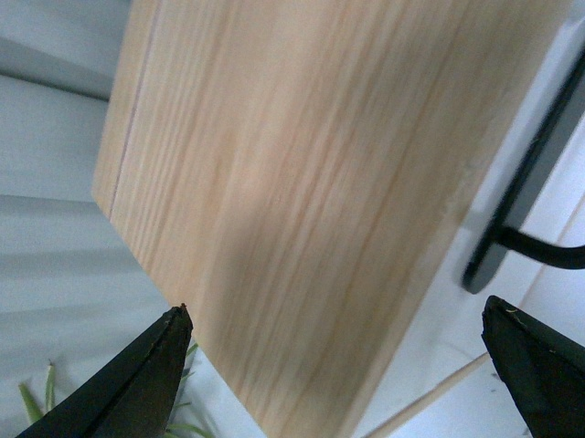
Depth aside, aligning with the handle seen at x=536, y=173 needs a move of 66 mm to the right and 27 mm up.
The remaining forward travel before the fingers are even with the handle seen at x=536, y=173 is 27 mm.
